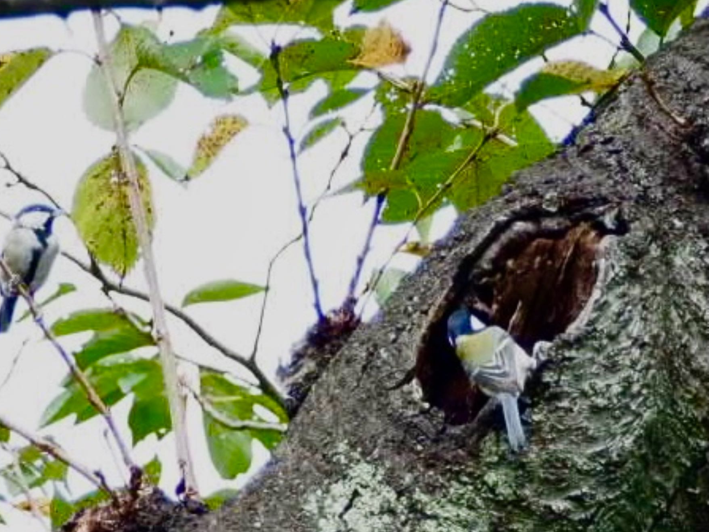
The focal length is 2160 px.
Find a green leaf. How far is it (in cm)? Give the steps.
Pixel: (499, 48)
Edge pixels: (427, 94), (565, 8)
Apparent span = √((565 - 427)² + (94 - 8)²) = 163 px
True span ≈ 12.8 cm
Depth = focal length × true span / apparent span = 2160 × 12.8 / 163 = 169.6 cm
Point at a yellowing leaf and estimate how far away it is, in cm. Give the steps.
Pixel: (111, 211)
Edge pixels: (107, 155), (114, 270)
Apparent span = √((114 - 107)² + (270 - 155)²) = 115 px
True span ≈ 10.6 cm
Depth = focal length × true span / apparent span = 2160 × 10.6 / 115 = 199.1 cm
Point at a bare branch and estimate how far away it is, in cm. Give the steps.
Pixel: (149, 268)
Edge pixels: (97, 11), (196, 495)
Apparent span = √((196 - 97)² + (495 - 11)²) = 494 px
True span ≈ 42.7 cm
Depth = focal length × true span / apparent span = 2160 × 42.7 / 494 = 186.7 cm
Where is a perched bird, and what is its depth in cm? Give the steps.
Pixel: (492, 365)
Edge pixels: (461, 306), (525, 446)
Apparent span = √((525 - 461)² + (446 - 306)²) = 154 px
True span ≈ 11.3 cm
Depth = focal length × true span / apparent span = 2160 × 11.3 / 154 = 158.5 cm
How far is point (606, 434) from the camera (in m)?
1.540
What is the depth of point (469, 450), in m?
1.564
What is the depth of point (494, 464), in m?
1.547
